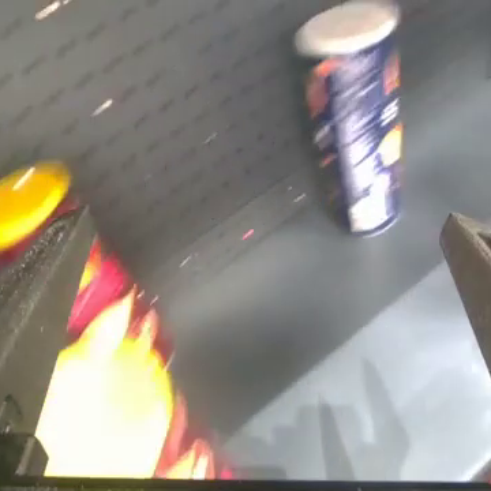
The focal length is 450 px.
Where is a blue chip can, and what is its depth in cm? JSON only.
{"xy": [345, 40], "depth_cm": 31.8}
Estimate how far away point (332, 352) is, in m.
0.386
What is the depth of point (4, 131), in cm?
30.8
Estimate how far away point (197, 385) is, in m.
0.394
